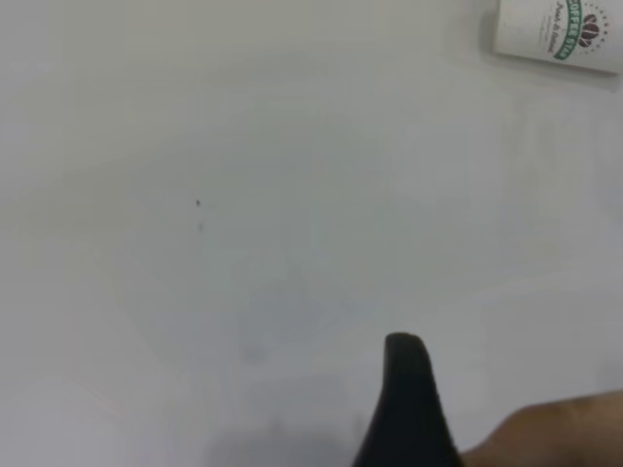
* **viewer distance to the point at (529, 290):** 0.49 metres
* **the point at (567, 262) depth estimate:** 0.49 metres
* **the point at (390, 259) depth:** 0.50 metres
